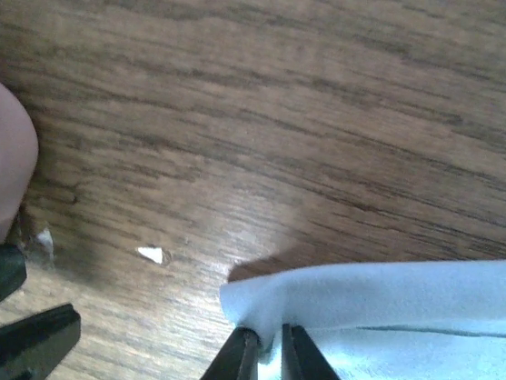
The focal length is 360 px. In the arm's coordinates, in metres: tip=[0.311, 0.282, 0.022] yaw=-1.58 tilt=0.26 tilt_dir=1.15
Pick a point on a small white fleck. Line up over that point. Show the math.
Small white fleck: pixel (153, 254)
Going straight down, the gripper lands at: (268, 345)
Error right in the image ~ -0.036 m
Error up in the image ~ 0.020 m
Image right, in the arm's axes = (cos(yaw), sin(yaw)) = (cos(-1.58), sin(-1.58)) = (-0.009, -1.000)
Image up, in the arm's axes = (-sin(yaw), cos(yaw)) = (1.000, -0.009)
Move = error right * image right + error up * image up = -0.036 * (-0.009, -1.000) + 0.020 * (1.000, -0.009) = (0.020, 0.036) m
Goal = tip + move = (0.311, 0.282) + (0.020, 0.036) = (0.331, 0.318) m
Length of the move = sqrt(0.020**2 + 0.036**2) = 0.041 m
Lined up to begin with (within 0.02 m)? 0.041 >= 0.02, so no
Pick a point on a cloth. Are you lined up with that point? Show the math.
Cloth: pixel (442, 345)
Going straight down, the gripper lands at: (268, 345)
Error right in the image ~ 0.044 m
Error up in the image ~ 0.003 m
Image right, in the arm's axes = (cos(yaw), sin(yaw)) = (cos(-1.58), sin(-1.58)) = (-0.009, -1.000)
Image up, in the arm's axes = (-sin(yaw), cos(yaw)) = (1.000, -0.009)
Move = error right * image right + error up * image up = 0.044 * (-0.009, -1.000) + 0.003 * (1.000, -0.009) = (0.003, -0.044) m
Goal = tip + move = (0.311, 0.282) + (0.003, -0.044) = (0.314, 0.238) m
Length of the move = sqrt(0.003**2 + (-0.044)**2) = 0.044 m
Lined up (within 0.02 m)? 0.044 >= 0.02, so no
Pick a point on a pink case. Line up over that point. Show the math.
Pink case: pixel (4, 129)
Going straight down, the gripper lands at: (268, 345)
Error right in the image ~ -0.068 m
Error up in the image ~ 0.056 m
Image right, in the arm's axes = (cos(yaw), sin(yaw)) = (cos(-1.58), sin(-1.58)) = (-0.009, -1.000)
Image up, in the arm's axes = (-sin(yaw), cos(yaw)) = (1.000, -0.009)
Move = error right * image right + error up * image up = -0.068 * (-0.009, -1.000) + 0.056 * (1.000, -0.009) = (0.057, 0.067) m
Goal = tip + move = (0.311, 0.282) + (0.057, 0.067) = (0.368, 0.349) m
Length of the move = sqrt(0.057**2 + 0.067**2) = 0.088 m
Lined up to begin with (within 0.02 m)? 0.088 >= 0.02, so no
